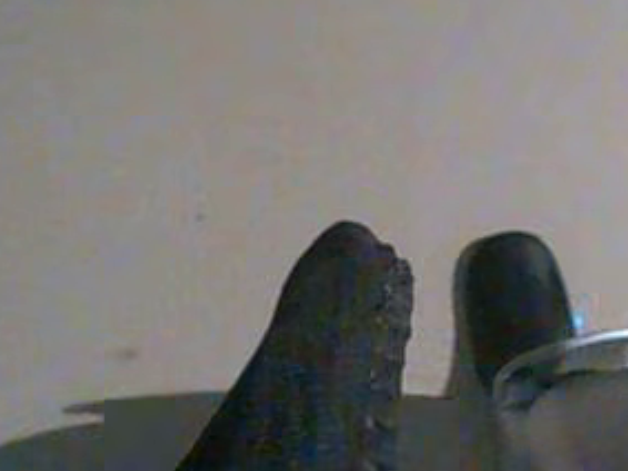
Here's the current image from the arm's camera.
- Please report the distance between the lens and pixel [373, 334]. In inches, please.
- Its depth is about 3.3 inches.
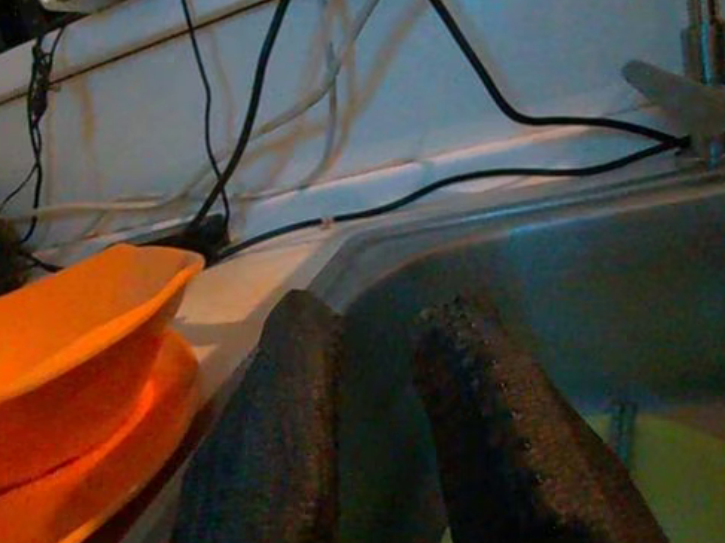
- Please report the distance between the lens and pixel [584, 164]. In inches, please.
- Its depth is about 17.7 inches.
